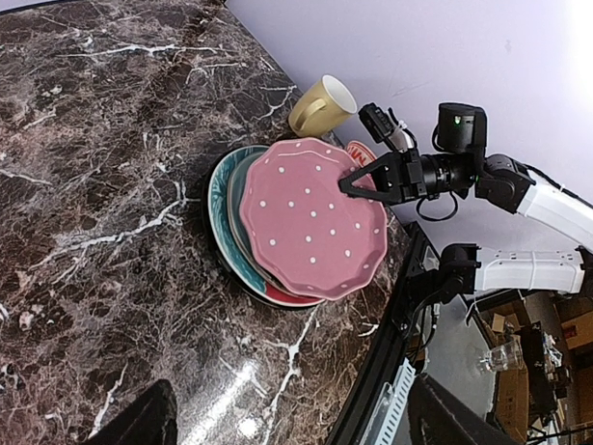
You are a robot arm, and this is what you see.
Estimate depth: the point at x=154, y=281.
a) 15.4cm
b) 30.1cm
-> b
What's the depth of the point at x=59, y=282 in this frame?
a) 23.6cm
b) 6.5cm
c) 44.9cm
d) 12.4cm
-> a
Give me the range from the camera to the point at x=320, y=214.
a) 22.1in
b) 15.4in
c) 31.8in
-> b
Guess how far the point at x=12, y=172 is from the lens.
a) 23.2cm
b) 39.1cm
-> a
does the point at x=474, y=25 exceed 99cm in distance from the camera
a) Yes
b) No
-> b
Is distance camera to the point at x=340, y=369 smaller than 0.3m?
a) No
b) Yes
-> a
